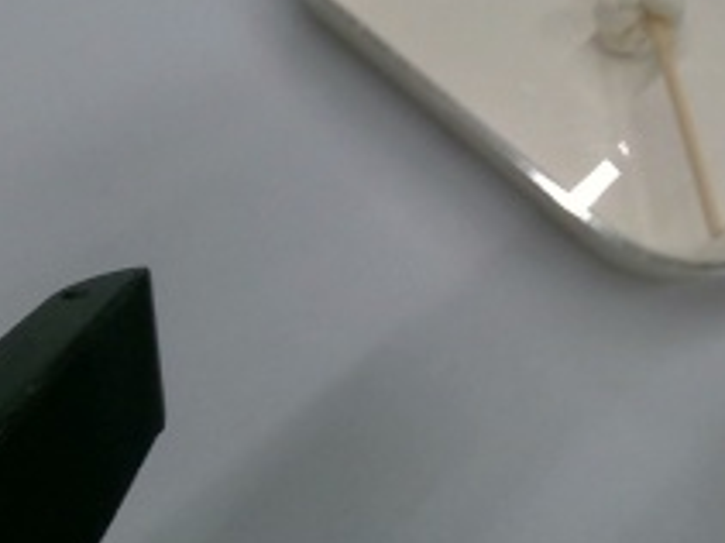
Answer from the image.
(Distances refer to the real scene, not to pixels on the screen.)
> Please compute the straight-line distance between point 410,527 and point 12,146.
It comes to 4.8 in.
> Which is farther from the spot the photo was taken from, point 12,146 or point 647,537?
Point 12,146.
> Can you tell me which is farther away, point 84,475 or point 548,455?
I'd go with point 548,455.
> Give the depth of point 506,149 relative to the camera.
I'd estimate 6.2 in.
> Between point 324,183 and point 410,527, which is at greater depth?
Point 324,183 is further.
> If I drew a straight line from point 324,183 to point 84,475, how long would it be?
They're about 4.0 in apart.
